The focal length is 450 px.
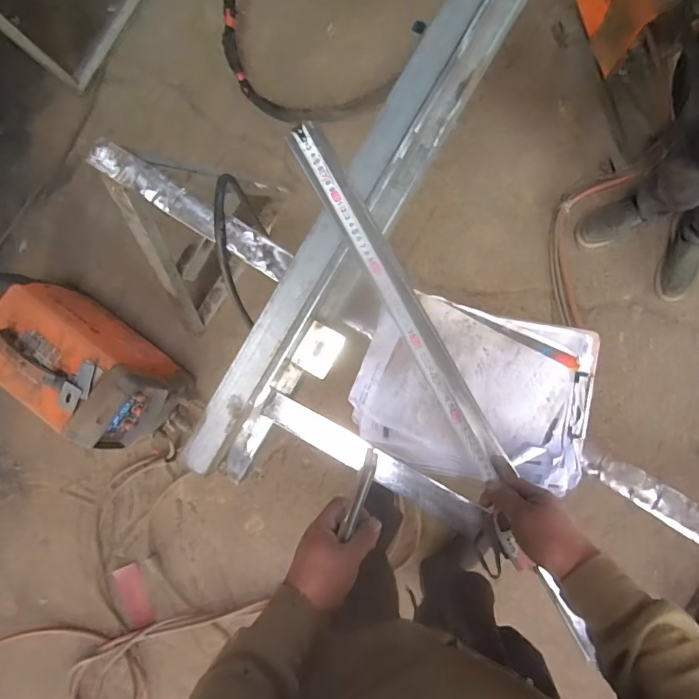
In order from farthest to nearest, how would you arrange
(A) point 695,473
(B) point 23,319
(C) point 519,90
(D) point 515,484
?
(C) point 519,90
(A) point 695,473
(B) point 23,319
(D) point 515,484

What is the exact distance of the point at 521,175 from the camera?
1.41 m

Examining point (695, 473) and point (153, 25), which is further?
point (153, 25)

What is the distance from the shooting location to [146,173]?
0.72 metres

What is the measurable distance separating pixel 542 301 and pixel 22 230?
5.523 feet

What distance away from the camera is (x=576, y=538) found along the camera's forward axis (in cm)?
41.6

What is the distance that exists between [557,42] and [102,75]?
1.46m

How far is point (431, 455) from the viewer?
64.6 centimetres

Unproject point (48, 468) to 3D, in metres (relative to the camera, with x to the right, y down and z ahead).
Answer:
(-0.940, 0.372, 1.443)

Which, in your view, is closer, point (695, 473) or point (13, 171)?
point (695, 473)

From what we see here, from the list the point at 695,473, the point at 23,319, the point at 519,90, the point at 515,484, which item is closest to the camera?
the point at 515,484

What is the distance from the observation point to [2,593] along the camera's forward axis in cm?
151.0

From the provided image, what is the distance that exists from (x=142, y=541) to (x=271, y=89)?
1497 millimetres

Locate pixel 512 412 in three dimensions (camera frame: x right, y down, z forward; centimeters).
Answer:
(23.6, 9.2, 64.3)

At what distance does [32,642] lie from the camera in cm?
160.6

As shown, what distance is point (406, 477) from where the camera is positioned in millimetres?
601

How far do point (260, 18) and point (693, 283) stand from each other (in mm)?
1593

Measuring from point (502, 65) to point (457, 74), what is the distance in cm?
99.7

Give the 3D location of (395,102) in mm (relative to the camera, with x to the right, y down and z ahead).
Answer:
(62, -324, 587)

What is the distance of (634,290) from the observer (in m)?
1.31

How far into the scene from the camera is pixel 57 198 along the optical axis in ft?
4.97

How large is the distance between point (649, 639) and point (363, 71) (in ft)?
4.94

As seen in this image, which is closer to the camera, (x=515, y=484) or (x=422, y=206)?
(x=515, y=484)
